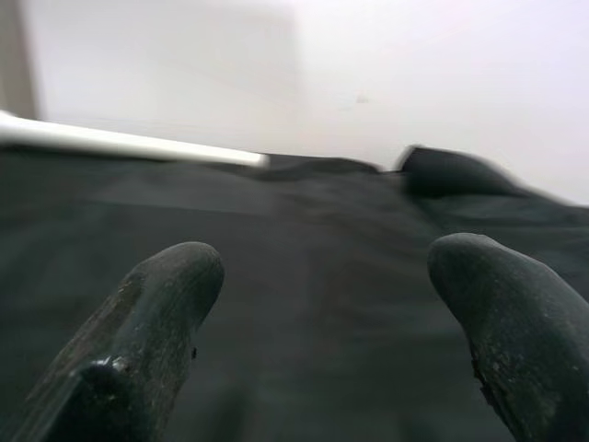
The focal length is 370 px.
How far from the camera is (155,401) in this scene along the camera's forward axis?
0.217 feet

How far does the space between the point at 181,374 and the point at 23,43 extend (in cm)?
68.6

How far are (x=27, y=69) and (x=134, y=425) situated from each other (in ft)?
2.276

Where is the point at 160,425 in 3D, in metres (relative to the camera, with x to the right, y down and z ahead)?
(-0.025, 0.039, 0.069)

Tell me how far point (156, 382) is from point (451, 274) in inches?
2.71

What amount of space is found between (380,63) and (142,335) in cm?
58.9

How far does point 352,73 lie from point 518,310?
56.4 cm

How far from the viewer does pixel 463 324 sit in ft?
0.284

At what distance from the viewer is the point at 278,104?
58.8 centimetres

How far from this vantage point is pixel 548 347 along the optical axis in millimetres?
61

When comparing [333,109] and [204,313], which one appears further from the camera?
[333,109]

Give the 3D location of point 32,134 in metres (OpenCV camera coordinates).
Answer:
(-0.302, -0.094, 0.426)

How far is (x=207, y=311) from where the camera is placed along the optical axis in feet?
0.309

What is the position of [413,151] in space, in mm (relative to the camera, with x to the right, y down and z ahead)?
(152, -84, 478)

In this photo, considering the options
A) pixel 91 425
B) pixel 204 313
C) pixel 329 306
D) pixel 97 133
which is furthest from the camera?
pixel 97 133

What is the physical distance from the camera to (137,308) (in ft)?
0.217

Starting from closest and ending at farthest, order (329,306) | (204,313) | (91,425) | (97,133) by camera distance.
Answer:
(91,425) < (204,313) < (329,306) < (97,133)

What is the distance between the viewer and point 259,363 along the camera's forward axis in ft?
0.640

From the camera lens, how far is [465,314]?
0.278 ft

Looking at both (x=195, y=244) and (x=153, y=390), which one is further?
(x=195, y=244)

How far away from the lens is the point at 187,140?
602 mm

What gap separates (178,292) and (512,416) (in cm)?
6.8

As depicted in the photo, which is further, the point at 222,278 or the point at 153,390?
the point at 222,278
